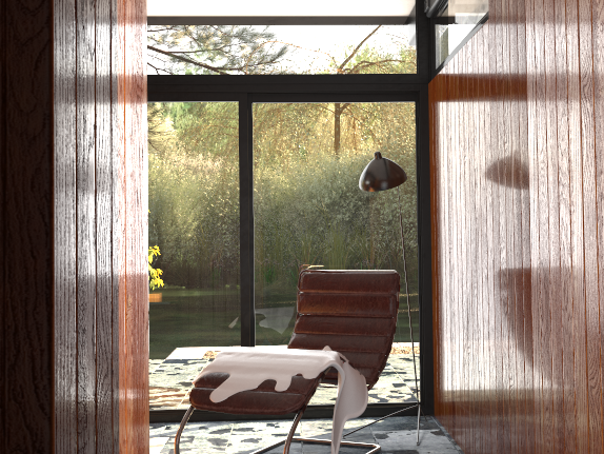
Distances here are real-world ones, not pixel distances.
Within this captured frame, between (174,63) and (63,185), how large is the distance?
14.8 ft

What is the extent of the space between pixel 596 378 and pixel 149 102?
3.61 meters

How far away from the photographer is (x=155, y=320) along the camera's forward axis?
5.51m

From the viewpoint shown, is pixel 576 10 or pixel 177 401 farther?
pixel 177 401

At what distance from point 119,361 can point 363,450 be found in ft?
11.0

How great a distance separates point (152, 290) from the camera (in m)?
5.52

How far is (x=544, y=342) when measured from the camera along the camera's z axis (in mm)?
3082

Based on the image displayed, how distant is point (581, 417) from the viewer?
270 cm

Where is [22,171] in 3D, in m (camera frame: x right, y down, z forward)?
(-0.32, -0.06, 1.09)

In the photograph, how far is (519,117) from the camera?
336 centimetres

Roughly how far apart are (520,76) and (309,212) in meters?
2.41

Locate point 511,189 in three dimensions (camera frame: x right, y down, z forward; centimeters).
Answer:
(79, -14, 349)

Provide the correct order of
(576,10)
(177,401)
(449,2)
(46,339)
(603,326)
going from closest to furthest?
(46,339) < (603,326) < (576,10) < (449,2) < (177,401)

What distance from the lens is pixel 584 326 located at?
2653 mm

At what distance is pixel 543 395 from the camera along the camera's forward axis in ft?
10.2

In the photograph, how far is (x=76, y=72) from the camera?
1.21 m

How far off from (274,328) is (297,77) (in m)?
1.49

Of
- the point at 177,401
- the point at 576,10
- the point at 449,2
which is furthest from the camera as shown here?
the point at 177,401

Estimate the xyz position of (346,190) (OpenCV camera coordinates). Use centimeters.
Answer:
(27, -22, 558)

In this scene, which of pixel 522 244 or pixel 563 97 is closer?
pixel 563 97

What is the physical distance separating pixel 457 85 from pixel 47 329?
375 centimetres

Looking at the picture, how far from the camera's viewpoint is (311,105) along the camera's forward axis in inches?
220
